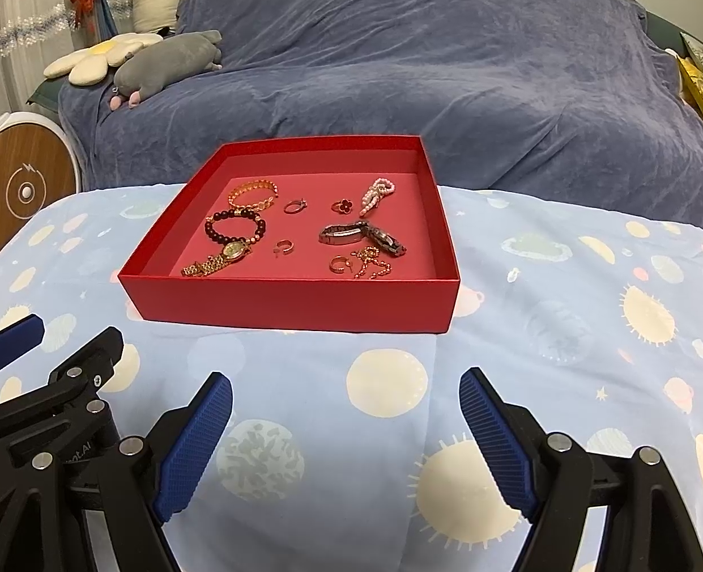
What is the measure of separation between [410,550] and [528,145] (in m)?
0.823

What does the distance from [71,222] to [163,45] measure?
0.926 m

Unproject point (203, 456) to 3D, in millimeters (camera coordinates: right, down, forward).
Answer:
(-43, 50, 87)

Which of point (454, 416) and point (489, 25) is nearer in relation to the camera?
point (454, 416)

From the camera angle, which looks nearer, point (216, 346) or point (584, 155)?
point (216, 346)

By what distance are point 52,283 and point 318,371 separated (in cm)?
33.5

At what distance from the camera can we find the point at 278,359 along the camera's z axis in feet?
0.747

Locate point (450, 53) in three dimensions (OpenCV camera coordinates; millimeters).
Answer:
(319, -734, 898)

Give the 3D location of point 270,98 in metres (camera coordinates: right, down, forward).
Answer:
(-0.205, -0.478, 0.781)

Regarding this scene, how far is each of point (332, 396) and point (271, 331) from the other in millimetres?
69

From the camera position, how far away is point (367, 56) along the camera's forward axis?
37.00 inches

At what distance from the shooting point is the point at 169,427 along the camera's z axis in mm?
79

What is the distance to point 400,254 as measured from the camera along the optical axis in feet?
0.954

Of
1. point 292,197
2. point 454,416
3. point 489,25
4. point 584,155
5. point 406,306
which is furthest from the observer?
point 489,25

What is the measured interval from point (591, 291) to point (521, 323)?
3.40 inches

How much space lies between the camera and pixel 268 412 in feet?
0.651

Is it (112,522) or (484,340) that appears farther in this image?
(484,340)

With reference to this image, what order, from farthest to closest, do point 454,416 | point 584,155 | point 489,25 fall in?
point 489,25 > point 584,155 > point 454,416

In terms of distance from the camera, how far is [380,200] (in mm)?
361

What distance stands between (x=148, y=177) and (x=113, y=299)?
0.839m

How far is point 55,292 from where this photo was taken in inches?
11.01

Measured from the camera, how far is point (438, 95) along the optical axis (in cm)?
71.3

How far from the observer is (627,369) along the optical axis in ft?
0.628
